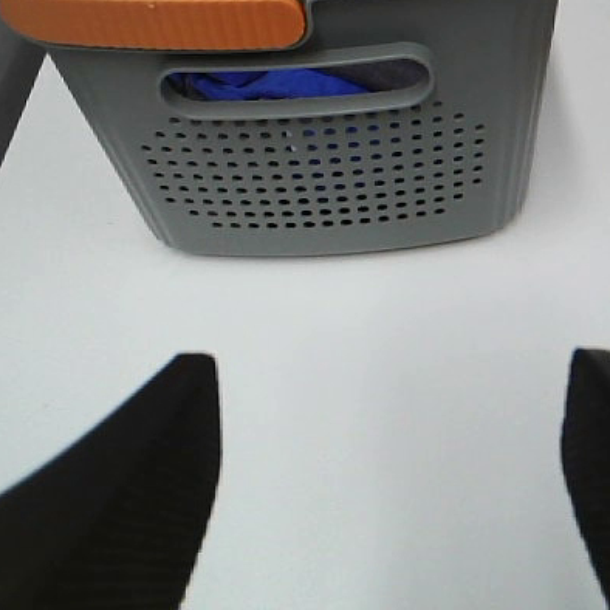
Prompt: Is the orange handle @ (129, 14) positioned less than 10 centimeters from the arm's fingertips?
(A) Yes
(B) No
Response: B

